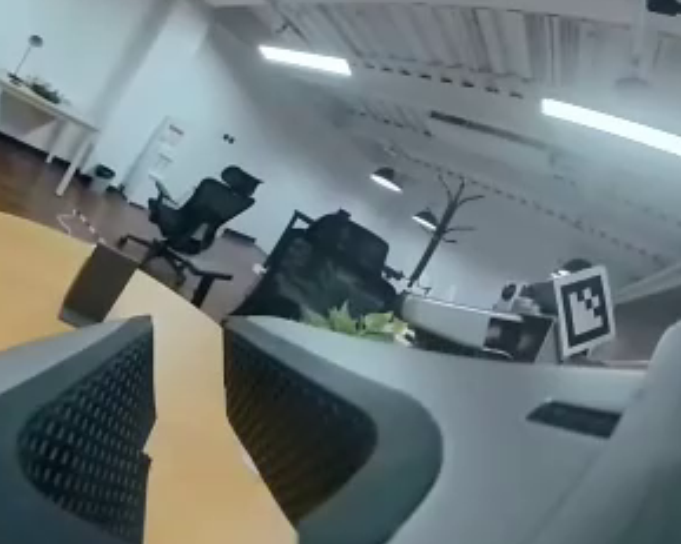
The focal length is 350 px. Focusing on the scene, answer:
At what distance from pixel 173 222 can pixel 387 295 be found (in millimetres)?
1800

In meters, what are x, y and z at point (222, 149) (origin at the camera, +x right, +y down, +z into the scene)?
(-1.612, -1.701, 4.716)

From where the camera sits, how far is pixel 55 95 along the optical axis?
214.7 centimetres

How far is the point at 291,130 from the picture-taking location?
5336 mm

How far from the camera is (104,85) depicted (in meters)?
2.891

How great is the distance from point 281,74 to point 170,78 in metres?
1.976

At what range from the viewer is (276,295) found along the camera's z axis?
4.950 ft

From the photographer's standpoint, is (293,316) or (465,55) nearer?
(293,316)

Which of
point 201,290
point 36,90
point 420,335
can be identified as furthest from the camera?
point 36,90

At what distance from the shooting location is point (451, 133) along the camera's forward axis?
14.957 ft

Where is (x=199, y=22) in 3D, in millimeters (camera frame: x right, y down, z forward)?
(-1457, -2841, 3188)

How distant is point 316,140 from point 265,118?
1.013 metres

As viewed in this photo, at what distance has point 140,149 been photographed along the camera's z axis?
3.566 metres

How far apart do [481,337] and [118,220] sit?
3.529 m

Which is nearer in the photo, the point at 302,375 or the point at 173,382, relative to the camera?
the point at 302,375

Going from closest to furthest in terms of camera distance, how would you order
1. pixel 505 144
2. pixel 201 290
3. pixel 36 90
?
pixel 201 290 → pixel 36 90 → pixel 505 144

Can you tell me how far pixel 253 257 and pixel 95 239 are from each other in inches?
113.79

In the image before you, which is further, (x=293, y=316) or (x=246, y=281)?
(x=246, y=281)

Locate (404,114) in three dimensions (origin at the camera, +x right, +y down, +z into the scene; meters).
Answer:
(1.023, -2.151, 5.024)

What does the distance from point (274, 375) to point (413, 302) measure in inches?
9.79

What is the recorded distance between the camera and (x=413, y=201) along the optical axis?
5.718 metres

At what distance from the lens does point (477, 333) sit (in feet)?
1.072

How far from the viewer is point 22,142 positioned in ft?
8.234
